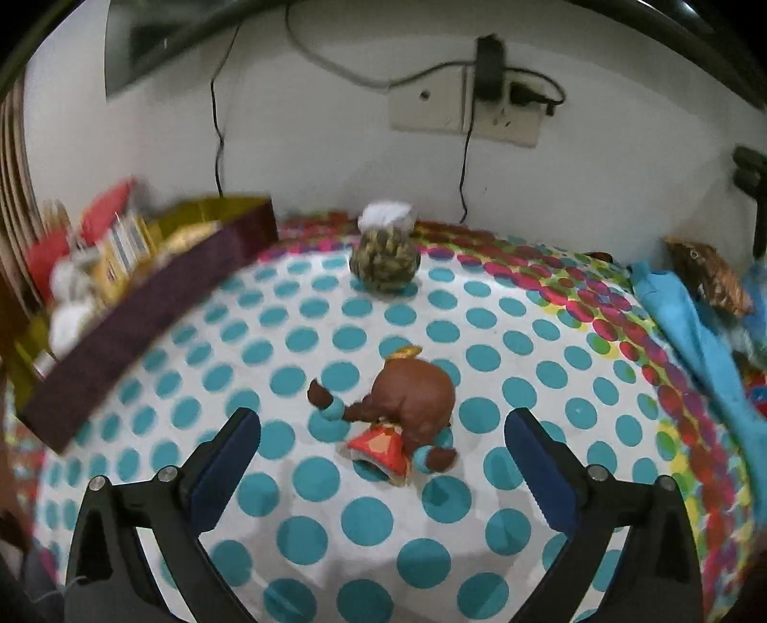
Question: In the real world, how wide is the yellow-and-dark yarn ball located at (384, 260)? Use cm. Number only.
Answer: 5

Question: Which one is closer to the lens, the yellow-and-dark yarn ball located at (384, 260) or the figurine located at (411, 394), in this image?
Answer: figurine

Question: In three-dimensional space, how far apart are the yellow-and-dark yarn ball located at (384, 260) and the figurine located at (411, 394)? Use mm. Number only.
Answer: 114

